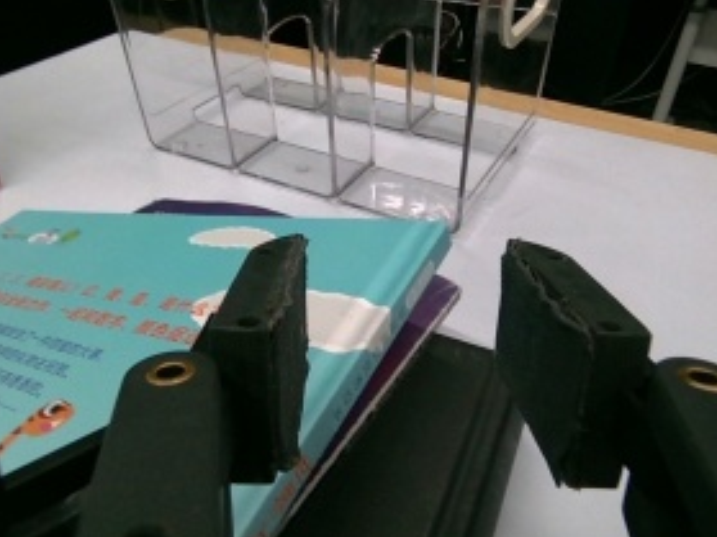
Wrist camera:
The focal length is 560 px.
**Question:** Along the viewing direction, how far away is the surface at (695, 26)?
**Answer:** 154.4 centimetres

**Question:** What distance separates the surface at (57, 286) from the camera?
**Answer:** 23.3 centimetres

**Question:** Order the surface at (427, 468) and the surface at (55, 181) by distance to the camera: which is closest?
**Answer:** the surface at (427, 468)

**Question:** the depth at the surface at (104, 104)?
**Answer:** 46.5 centimetres

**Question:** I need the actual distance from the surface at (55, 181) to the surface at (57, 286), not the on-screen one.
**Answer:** 17.2 centimetres

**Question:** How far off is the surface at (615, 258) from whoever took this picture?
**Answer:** 29.8 centimetres

